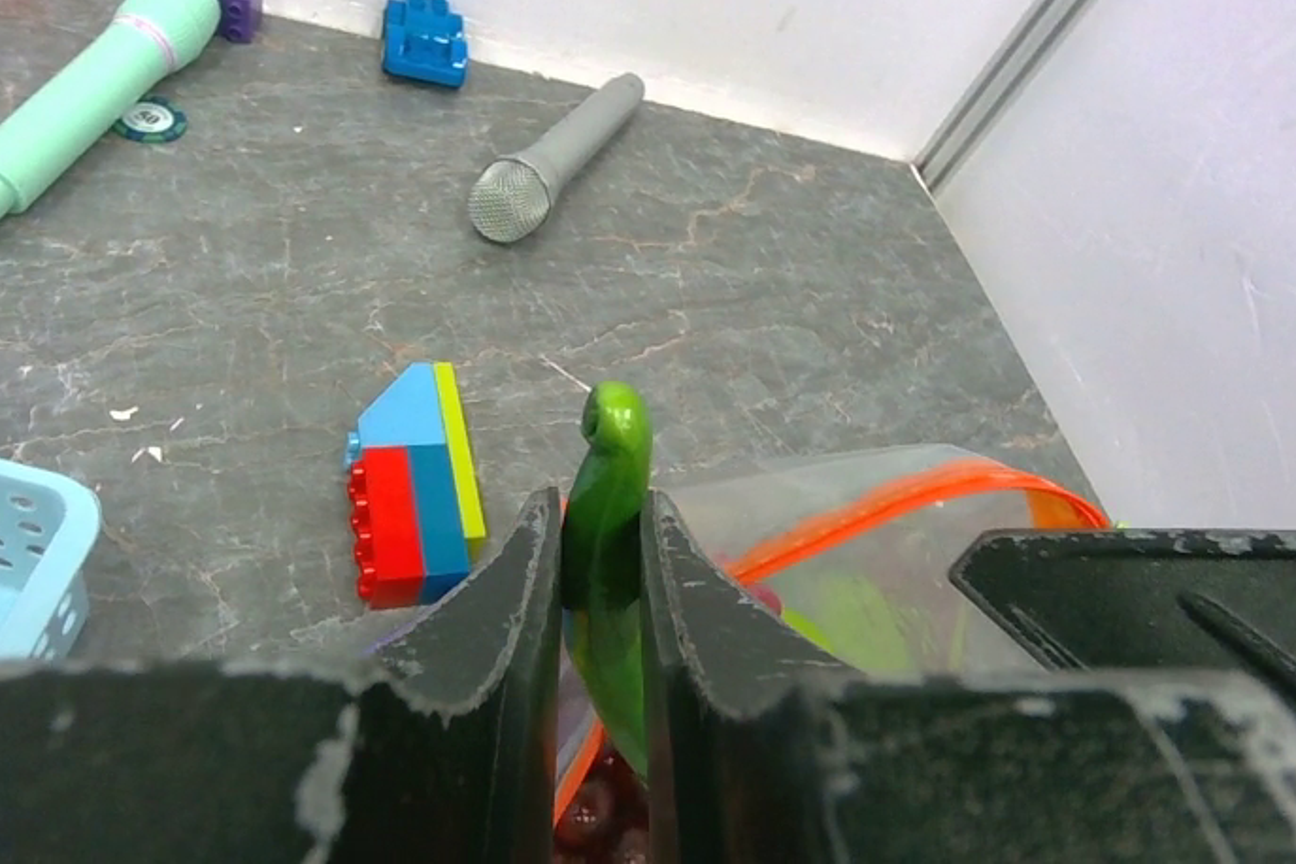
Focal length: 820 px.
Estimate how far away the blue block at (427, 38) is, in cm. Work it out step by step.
True span: about 5.5 cm
Endpoints: (383, 38), (465, 38)
Span in pixels = 465 - 383 = 82 px
Depth = focal length * true span / span in pixels = 820 * 5.5 / 82 = 55.0 cm
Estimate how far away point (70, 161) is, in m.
0.419
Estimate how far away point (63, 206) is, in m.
0.416
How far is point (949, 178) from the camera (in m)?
0.785
